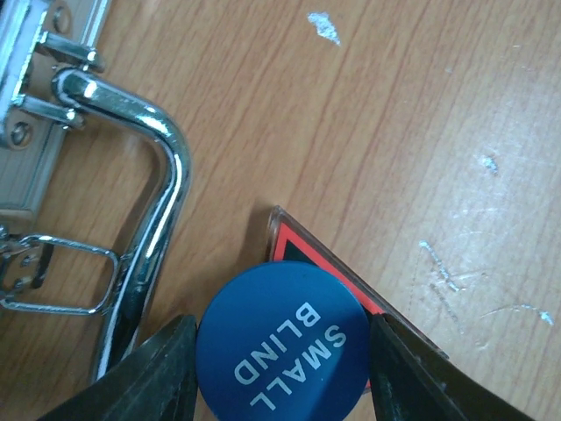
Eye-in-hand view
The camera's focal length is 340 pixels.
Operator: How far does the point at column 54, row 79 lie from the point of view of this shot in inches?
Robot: 3.0
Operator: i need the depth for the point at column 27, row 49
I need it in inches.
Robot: 2.9
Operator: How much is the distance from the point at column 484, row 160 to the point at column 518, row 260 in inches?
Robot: 1.4
